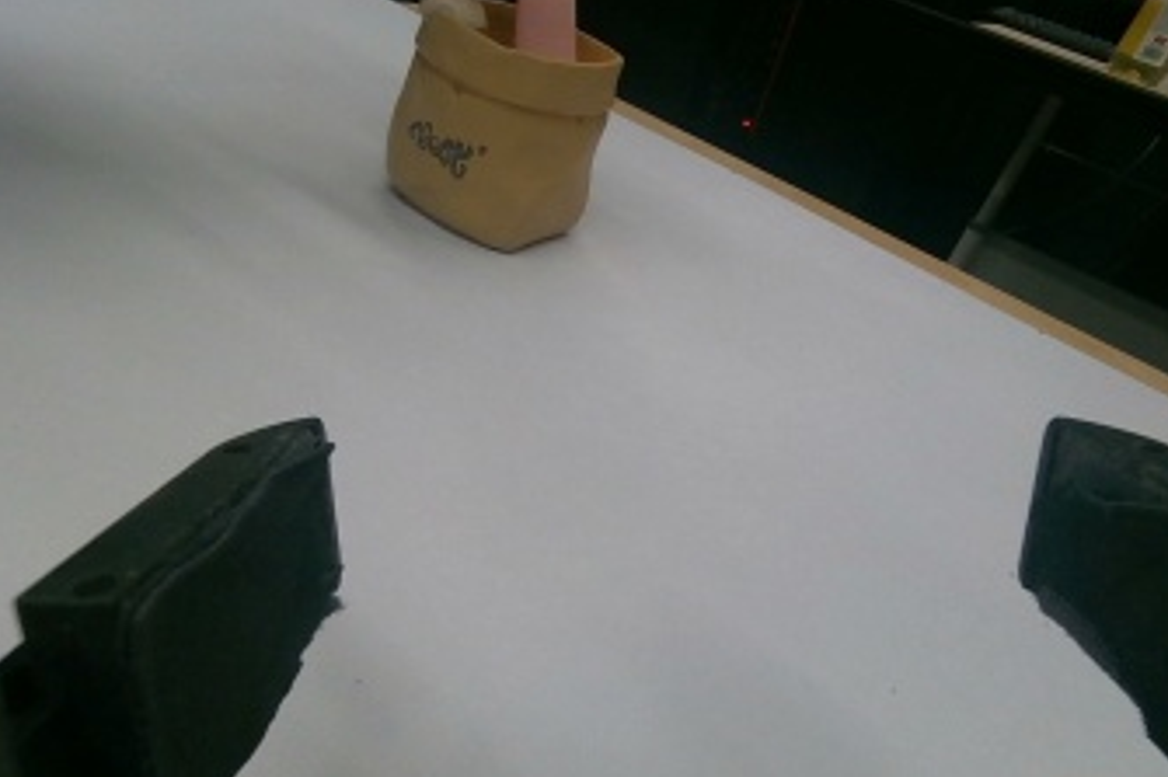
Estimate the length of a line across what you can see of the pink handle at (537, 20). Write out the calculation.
Actual span ≈ 2.1 cm
Endpoints: (517, 20), (573, 20)
Apparent span = 573 − 517 = 56 px
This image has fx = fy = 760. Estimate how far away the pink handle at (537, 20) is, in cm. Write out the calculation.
Depth = focal length × actual span ÷ apparent span = 760 × 2.1 ÷ 56 = 28.5 cm
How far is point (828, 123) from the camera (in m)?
1.708
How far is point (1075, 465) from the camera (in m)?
0.082
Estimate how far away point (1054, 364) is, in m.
0.369
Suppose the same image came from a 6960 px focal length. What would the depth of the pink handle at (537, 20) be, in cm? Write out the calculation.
Depth = focal length × actual span ÷ apparent span = 6960 × 2.1 ÷ 56 = 261.0 cm
